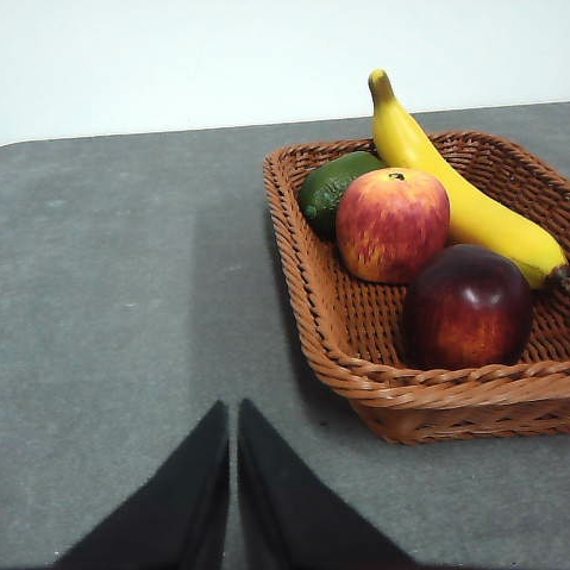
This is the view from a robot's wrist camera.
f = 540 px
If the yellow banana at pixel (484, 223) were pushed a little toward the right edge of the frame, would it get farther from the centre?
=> Yes
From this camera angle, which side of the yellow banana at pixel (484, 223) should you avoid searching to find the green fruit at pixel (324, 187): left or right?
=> Right
